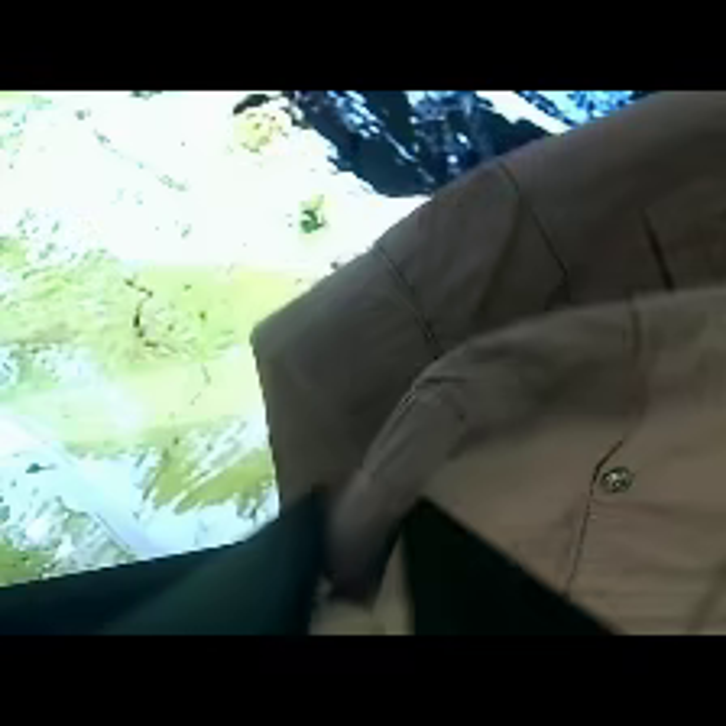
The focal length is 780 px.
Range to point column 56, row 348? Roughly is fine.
21 cm

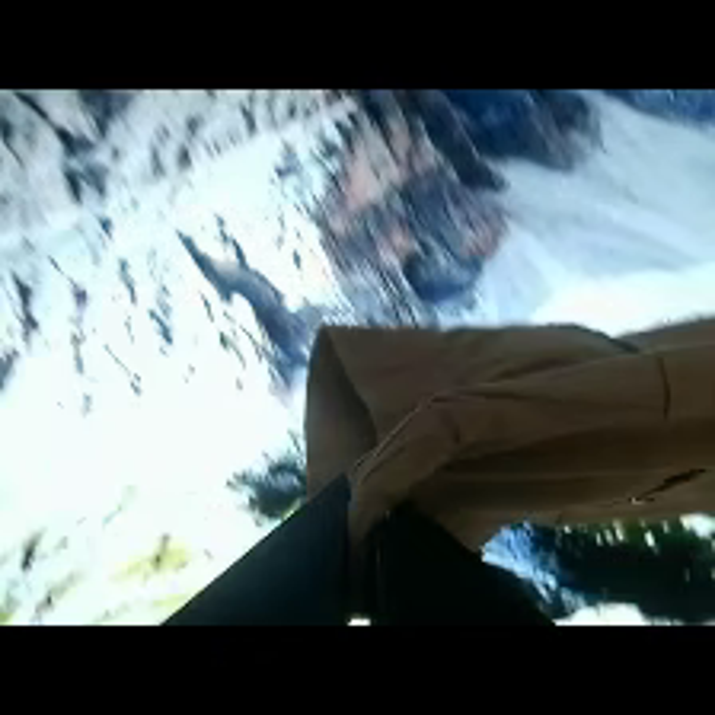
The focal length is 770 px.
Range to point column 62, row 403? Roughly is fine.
44 cm

